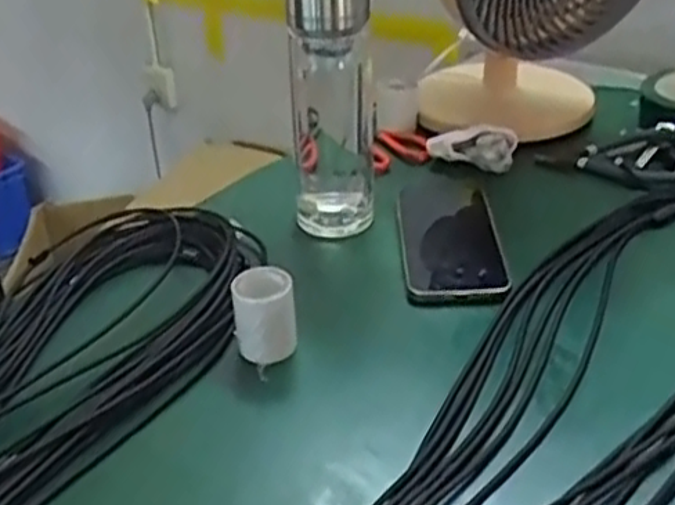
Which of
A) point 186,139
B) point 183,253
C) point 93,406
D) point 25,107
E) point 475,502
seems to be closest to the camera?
point 475,502

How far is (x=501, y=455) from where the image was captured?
1.624 ft

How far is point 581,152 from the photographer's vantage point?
0.791 m

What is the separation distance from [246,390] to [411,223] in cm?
22.1

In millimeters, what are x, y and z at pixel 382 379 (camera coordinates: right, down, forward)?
(28, 80, 545)

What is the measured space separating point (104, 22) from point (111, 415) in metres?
1.502

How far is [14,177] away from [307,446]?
1944 mm

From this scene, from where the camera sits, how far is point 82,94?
6.445 ft

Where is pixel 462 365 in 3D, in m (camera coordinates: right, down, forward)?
(0.080, 0.073, 0.555)

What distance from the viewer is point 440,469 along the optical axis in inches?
19.24

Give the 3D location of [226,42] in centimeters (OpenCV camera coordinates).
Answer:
(-21.9, -41.4, 167.4)

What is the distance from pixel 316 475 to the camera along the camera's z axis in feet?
1.586

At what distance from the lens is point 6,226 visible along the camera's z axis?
2245 millimetres

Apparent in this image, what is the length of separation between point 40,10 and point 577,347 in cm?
169.4

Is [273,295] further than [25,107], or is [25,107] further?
[25,107]

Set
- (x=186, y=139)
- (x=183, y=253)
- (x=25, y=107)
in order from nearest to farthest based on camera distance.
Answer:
(x=183, y=253)
(x=186, y=139)
(x=25, y=107)

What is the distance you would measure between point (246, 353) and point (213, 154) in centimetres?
114.9

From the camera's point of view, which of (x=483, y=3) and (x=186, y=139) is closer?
(x=483, y=3)

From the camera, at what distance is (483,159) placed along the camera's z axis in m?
0.789

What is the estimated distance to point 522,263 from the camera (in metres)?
0.821

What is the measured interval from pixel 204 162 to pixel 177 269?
3.412ft

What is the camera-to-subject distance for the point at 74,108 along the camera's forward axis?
6.515 ft

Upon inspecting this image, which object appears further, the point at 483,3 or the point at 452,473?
the point at 483,3
